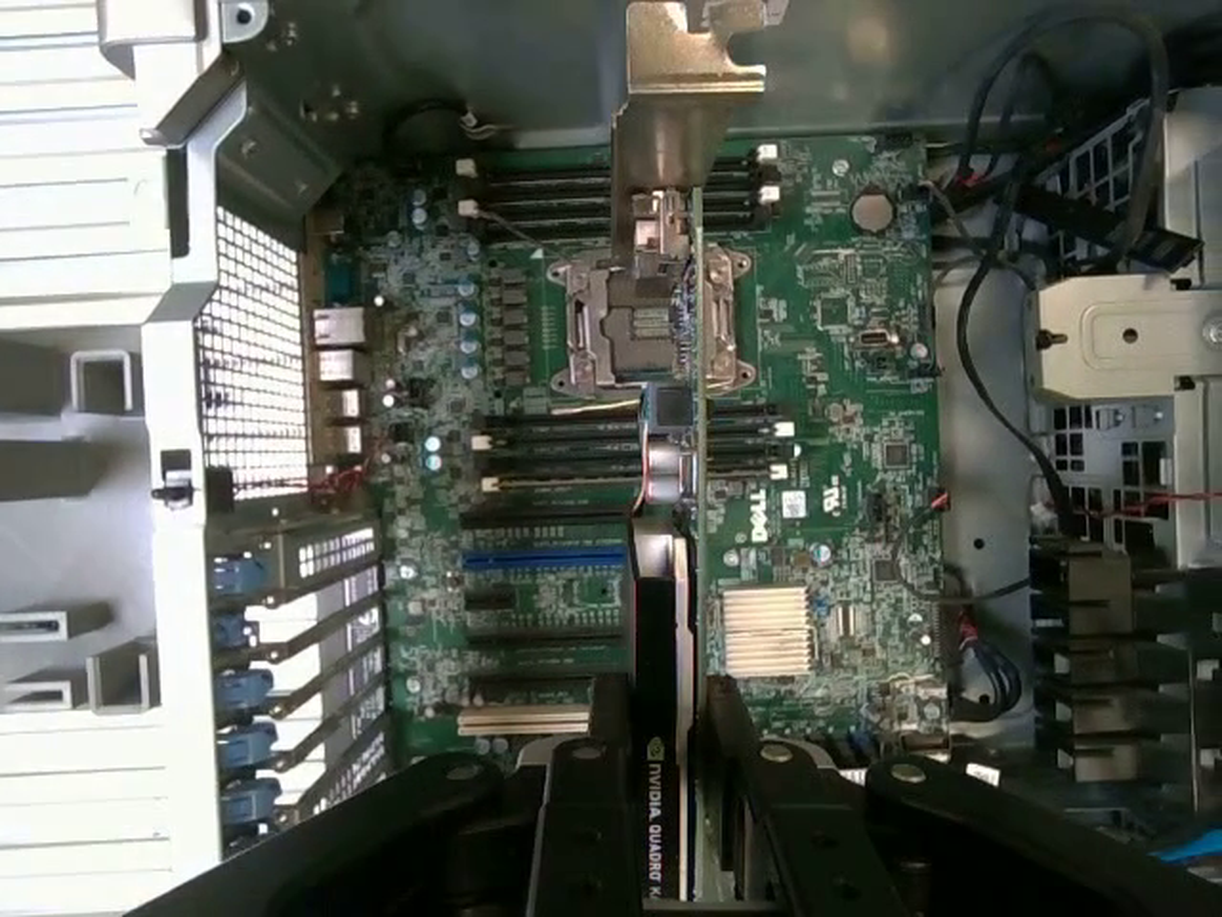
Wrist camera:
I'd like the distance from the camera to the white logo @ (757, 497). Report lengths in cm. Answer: ~38.1 centimetres.
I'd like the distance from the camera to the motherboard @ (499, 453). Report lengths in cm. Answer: ~37.4 centimetres.
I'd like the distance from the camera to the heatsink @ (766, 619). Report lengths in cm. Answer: ~37.7 centimetres.
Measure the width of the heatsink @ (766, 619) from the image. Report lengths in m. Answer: ~0.044 metres.
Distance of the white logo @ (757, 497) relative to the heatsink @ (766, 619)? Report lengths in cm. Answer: ~6.1 centimetres.
